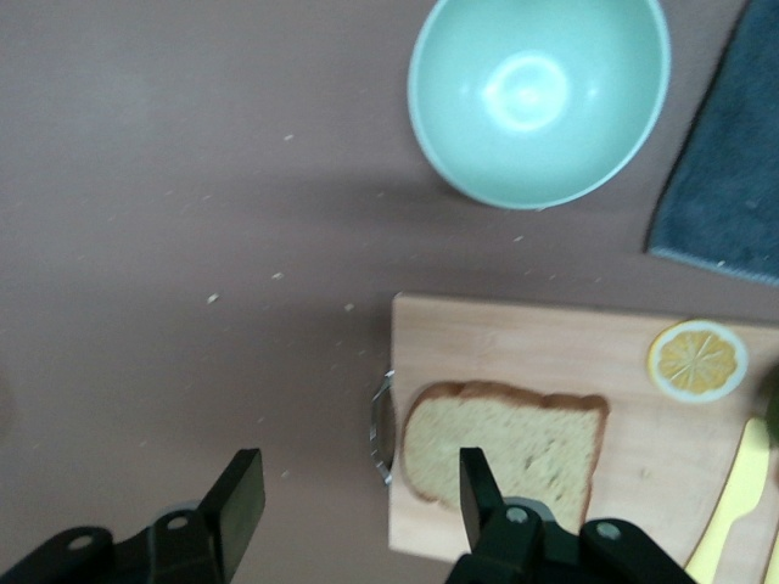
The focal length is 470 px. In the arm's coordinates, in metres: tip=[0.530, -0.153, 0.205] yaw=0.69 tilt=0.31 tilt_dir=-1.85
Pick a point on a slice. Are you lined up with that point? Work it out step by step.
Slice: pixel (539, 441)
Where the gripper would land: (441, 301)
Offset right in the picture ≈ 0.075 m
Offset up in the picture ≈ -0.096 m
Picture right, in the arm's axes = (cos(yaw), sin(yaw)) = (cos(0.69), sin(0.69)) = (0.771, 0.637)
Picture up, in the arm's axes = (-sin(yaw), cos(yaw)) = (-0.637, 0.771)
Move = offset right × picture right + offset up × picture up = 0.075 × (0.771, 0.637) + (-0.096) × (-0.637, 0.771) = (0.119, -0.026) m
Goal = tip + move = (0.530, -0.153) + (0.119, -0.026) = (0.649, -0.179) m
Distance to move = √(0.119² + (-0.026)²) = 0.122 m
Lined up (within 0.02 m)? 0.122 ≥ 0.02, so no
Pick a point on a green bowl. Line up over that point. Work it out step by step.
Green bowl: pixel (537, 96)
Where the gripper would land: (441, 301)
Offset right in the picture ≈ 0.057 m
Offset up in the picture ≈ 0.137 m
Picture right, in the arm's axes = (cos(yaw), sin(yaw)) = (cos(0.69), sin(0.69)) = (0.771, 0.637)
Picture up, in the arm's axes = (-sin(yaw), cos(yaw)) = (-0.637, 0.771)
Move = offset right × picture right + offset up × picture up = 0.057 × (0.771, 0.637) + 0.137 × (-0.637, 0.771) = (-0.043, 0.142) m
Goal = tip + move = (0.530, -0.153) + (-0.043, 0.142) = (0.487, -0.011) m
Distance to move = √((-0.043)² + 0.142²) = 0.148 m
Lined up already (within 0.02 m)? 0.148 ≥ 0.02, so no
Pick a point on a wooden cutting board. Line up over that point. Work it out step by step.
Wooden cutting board: pixel (666, 456)
Where the gripper would land: (441, 301)
Offset right in the picture ≈ 0.164 m
Offset up in the picture ≈ -0.107 m
Picture right, in the arm's axes = (cos(yaw), sin(yaw)) = (cos(0.69), sin(0.69)) = (0.771, 0.637)
Picture up, in the arm's axes = (-sin(yaw), cos(yaw)) = (-0.637, 0.771)
Move = offset right × picture right + offset up × picture up = 0.164 × (0.771, 0.637) + (-0.107) × (-0.637, 0.771) = (0.195, 0.022) m
Goal = tip + move = (0.530, -0.153) + (0.195, 0.022) = (0.725, -0.131) m
Distance to move = √(0.195² + 0.022²) = 0.196 m
Lined up already (within 0.02 m)? 0.196 ≥ 0.02, so no
